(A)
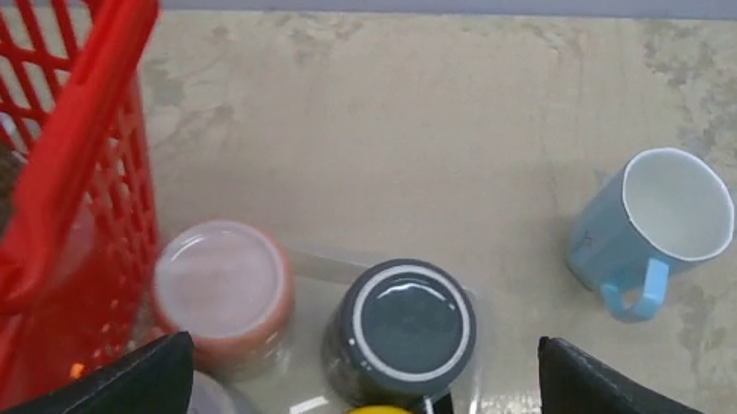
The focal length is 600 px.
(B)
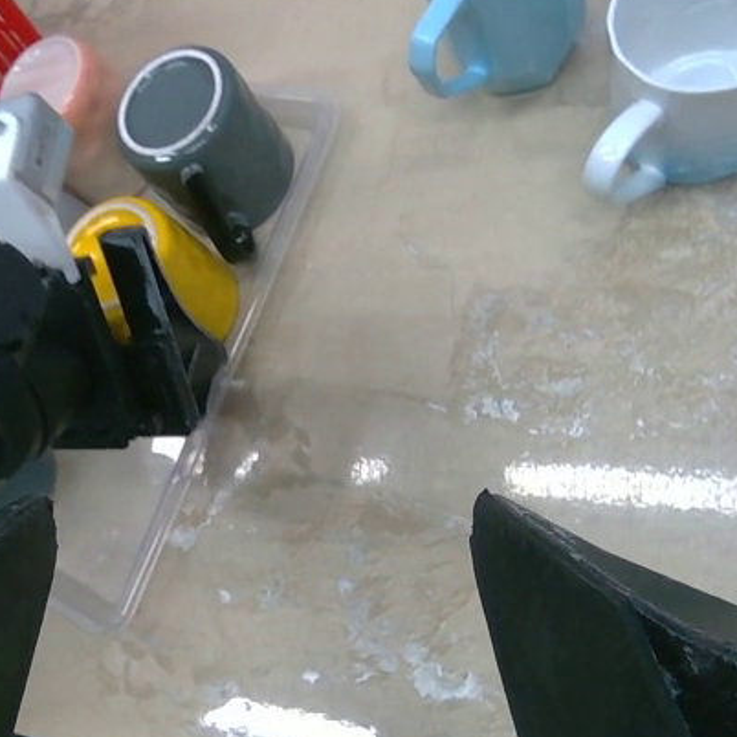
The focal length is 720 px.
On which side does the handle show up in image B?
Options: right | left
right
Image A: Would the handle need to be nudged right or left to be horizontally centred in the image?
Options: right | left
left
